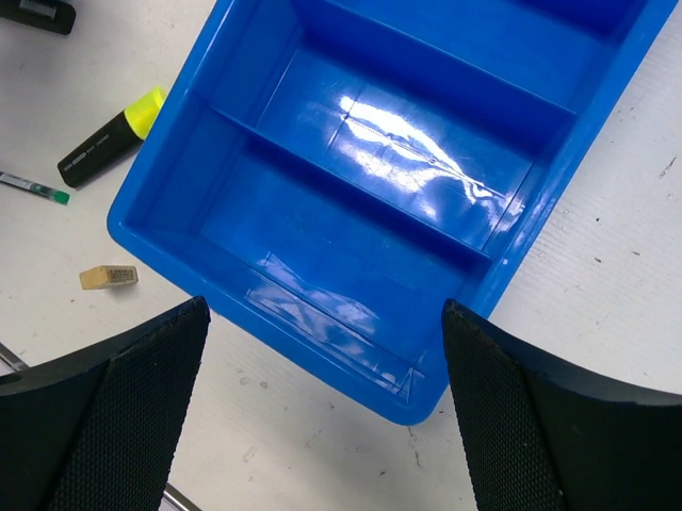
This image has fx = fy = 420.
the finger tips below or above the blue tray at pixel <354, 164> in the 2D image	Below
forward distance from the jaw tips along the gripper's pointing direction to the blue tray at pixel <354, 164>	0.15 m
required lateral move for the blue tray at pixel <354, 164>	Right
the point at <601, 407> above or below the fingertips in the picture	Below
